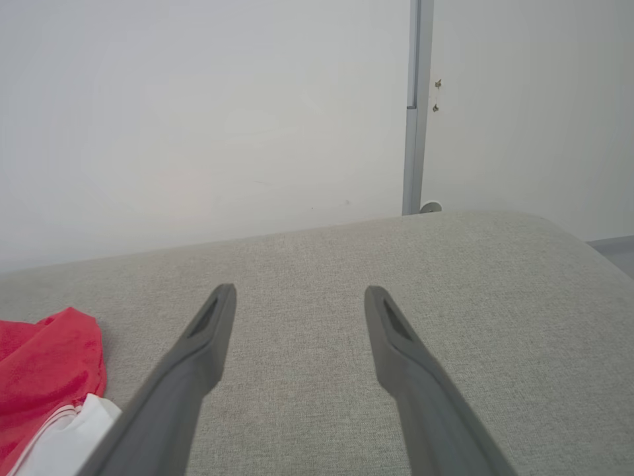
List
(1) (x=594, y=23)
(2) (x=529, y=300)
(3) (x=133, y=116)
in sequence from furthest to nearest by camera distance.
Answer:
(1) (x=594, y=23) → (3) (x=133, y=116) → (2) (x=529, y=300)

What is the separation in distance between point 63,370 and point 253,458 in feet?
0.525

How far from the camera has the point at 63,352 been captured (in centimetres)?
24.2

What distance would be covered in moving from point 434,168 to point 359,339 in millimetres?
492

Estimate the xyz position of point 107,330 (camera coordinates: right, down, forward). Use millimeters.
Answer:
(-198, 88, 297)

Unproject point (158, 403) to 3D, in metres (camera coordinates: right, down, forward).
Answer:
(-0.034, 0.035, 0.068)

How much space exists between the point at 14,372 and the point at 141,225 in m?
0.377

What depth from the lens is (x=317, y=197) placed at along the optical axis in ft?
1.913

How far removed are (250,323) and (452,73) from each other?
542 millimetres

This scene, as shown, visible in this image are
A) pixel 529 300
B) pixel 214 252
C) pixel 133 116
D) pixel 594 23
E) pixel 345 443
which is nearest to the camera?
pixel 345 443

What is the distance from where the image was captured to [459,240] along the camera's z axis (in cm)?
38.2

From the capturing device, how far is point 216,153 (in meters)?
0.520

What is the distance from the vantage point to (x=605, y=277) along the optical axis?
0.315 metres

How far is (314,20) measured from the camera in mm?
452

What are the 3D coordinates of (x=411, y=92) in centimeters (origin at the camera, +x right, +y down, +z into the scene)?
(15.3, -23.8, 54.6)

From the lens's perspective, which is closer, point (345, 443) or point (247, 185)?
point (345, 443)

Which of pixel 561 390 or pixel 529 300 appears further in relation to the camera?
pixel 529 300

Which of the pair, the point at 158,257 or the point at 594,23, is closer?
the point at 158,257

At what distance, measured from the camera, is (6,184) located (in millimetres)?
492

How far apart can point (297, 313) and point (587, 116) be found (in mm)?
705

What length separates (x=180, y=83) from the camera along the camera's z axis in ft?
1.518

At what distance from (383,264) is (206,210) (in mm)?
348

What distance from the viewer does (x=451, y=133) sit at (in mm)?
629
